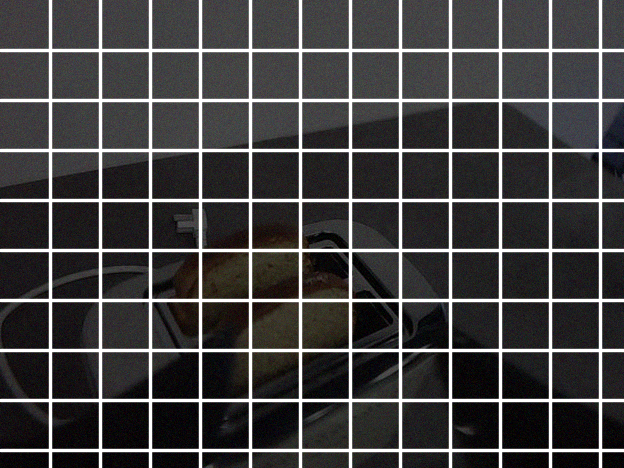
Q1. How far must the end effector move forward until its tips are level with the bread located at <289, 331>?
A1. About 7in.

